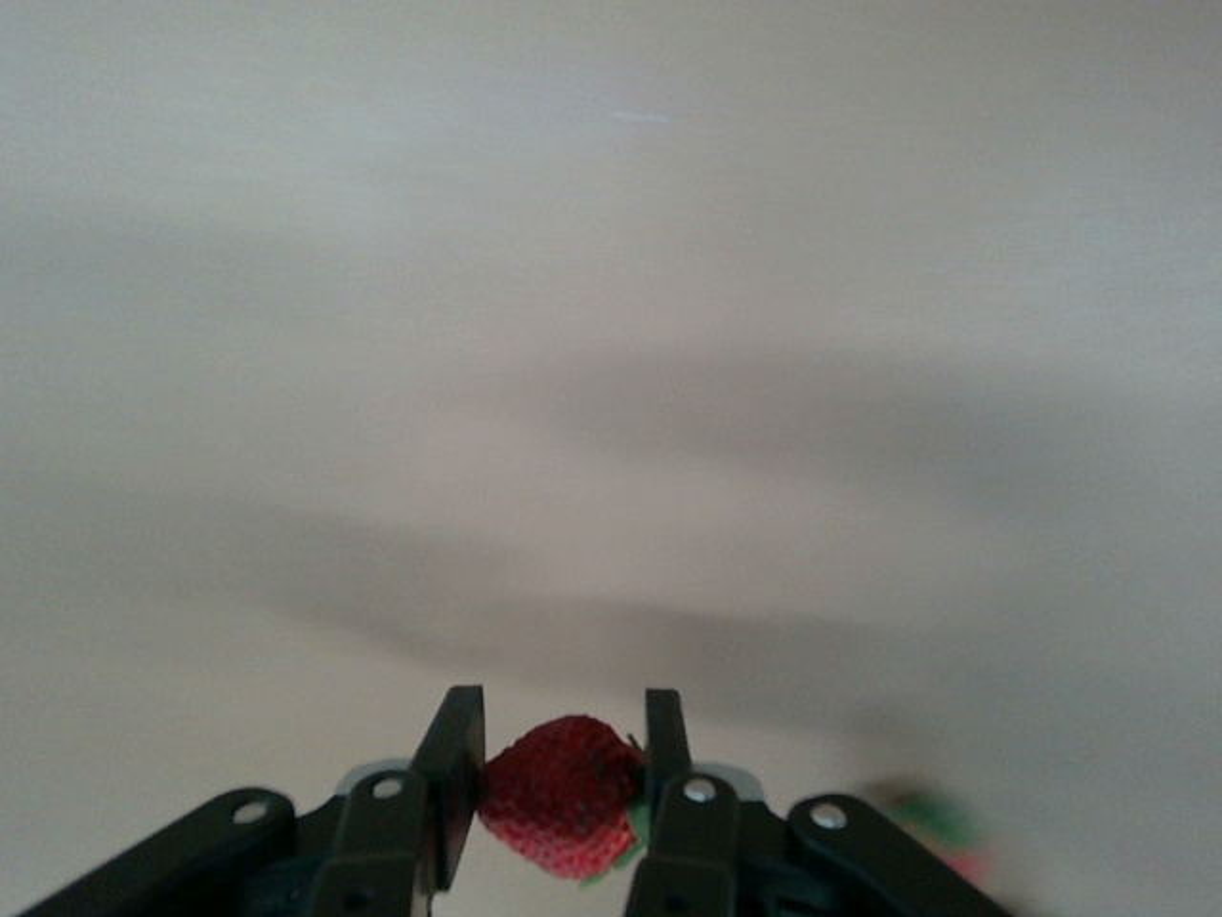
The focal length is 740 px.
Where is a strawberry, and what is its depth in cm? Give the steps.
Pixel: (562, 791)
Opposite edges: (525, 856), (617, 736)
Size in pixels = sqrt((617 - 525)^2 + (856 - 736)^2) = 151 px
True size: about 2.9 cm
Depth = focal length * true size / size in pixels = 740 * 2.9 / 151 = 14.2 cm
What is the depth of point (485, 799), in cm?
14.4
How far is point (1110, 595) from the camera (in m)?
0.218
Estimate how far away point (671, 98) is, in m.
0.192
